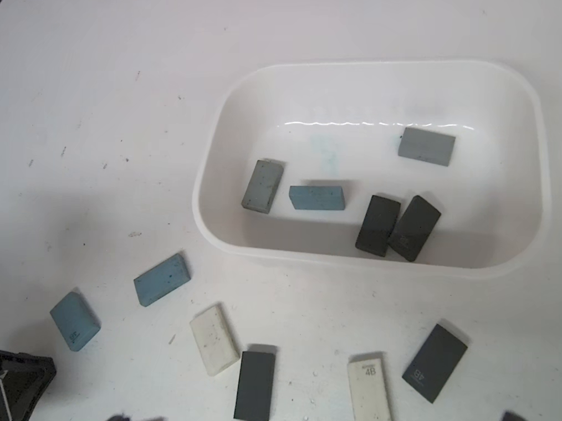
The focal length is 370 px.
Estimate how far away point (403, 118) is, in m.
0.35
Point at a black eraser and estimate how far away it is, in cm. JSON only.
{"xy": [427, 374], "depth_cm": 25.9}
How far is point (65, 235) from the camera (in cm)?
37.4
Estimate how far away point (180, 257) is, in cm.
33.1
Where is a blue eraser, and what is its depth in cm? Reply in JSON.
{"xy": [168, 275], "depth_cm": 32.5}
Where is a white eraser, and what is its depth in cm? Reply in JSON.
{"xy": [219, 356], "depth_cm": 28.9}
